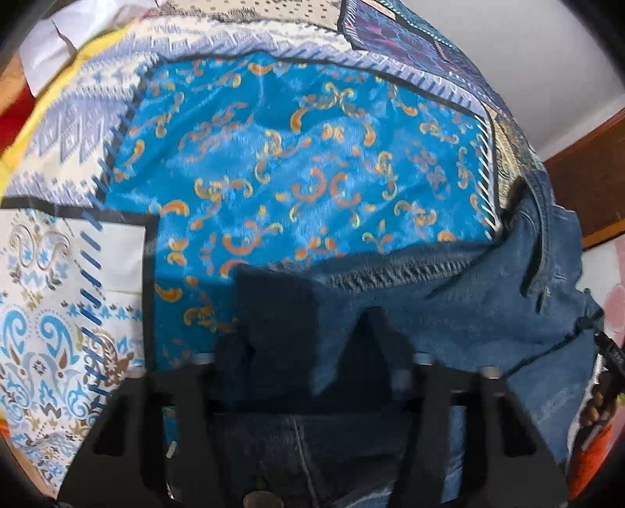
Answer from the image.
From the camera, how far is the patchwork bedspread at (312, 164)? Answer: 12.9 cm.
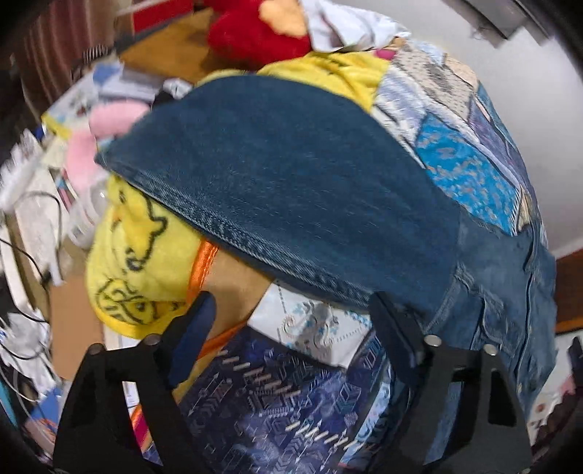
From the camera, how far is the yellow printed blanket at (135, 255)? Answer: 13.6 cm.
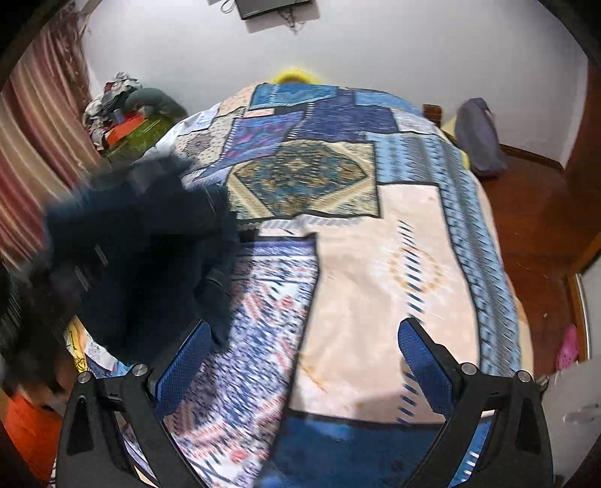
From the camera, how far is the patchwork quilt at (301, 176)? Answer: 31.6 cm.
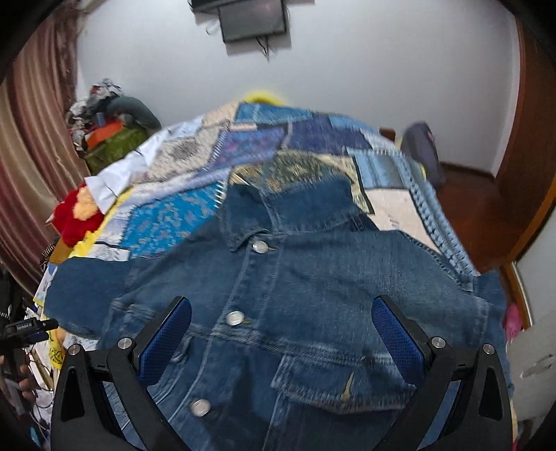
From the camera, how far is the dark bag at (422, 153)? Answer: 111.9 cm.
